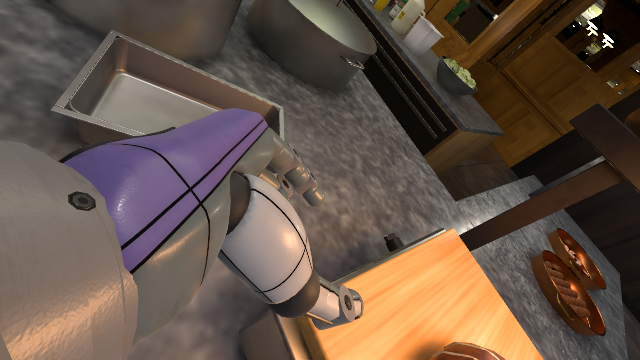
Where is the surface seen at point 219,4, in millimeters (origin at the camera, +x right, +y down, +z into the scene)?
(-191, -333, 541)

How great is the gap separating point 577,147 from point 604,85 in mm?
968

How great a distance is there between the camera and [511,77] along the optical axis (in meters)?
5.13

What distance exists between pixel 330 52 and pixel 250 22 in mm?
253

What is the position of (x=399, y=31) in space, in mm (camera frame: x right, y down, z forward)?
(526, -983, 1886)

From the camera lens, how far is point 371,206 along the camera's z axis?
0.67 metres

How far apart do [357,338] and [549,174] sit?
605.0 centimetres

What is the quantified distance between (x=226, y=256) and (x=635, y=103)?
6.28m

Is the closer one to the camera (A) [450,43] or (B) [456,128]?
(B) [456,128]

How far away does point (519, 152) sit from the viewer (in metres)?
5.17

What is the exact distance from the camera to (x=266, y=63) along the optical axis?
0.77 m

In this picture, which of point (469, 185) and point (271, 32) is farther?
point (469, 185)

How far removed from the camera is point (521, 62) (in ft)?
16.57

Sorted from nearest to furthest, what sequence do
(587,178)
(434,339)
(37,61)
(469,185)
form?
1. (434,339)
2. (37,61)
3. (587,178)
4. (469,185)

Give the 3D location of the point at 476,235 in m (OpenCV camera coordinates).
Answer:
(0.336, 0.119, 0.613)

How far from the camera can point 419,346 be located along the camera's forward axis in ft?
1.11

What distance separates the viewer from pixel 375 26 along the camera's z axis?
1804mm

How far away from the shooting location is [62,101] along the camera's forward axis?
333mm

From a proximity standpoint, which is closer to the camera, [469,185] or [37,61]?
[37,61]

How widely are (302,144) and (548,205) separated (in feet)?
1.62

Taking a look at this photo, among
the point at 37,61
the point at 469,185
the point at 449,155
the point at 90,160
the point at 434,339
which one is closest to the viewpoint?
the point at 90,160

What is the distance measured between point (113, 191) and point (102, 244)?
1.4 centimetres

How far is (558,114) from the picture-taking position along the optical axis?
4755 mm
